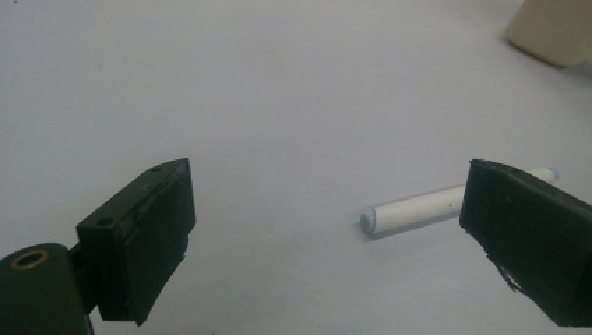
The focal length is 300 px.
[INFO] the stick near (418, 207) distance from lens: 6.5 inches
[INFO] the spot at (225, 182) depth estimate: 6.6 inches
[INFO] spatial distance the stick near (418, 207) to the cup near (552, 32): 11.5 inches
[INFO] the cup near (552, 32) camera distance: 12.1 inches
